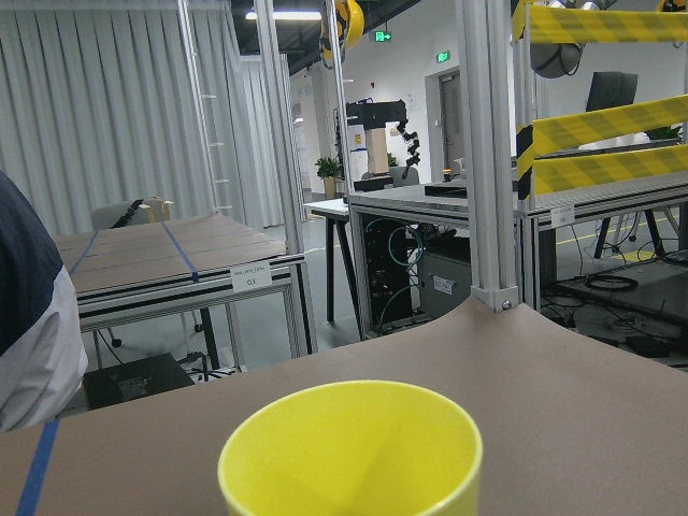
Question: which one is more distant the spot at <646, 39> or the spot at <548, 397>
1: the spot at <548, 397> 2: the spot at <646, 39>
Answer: 2

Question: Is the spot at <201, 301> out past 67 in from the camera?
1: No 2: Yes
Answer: 1

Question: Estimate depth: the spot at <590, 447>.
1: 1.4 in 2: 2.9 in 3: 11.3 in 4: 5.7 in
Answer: 3

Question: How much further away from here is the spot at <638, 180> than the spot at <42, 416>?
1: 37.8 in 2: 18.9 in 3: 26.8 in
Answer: 1

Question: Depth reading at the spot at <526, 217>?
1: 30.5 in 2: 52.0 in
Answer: 2

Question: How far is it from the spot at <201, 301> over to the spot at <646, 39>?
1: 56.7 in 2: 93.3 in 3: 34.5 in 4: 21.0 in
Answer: 1

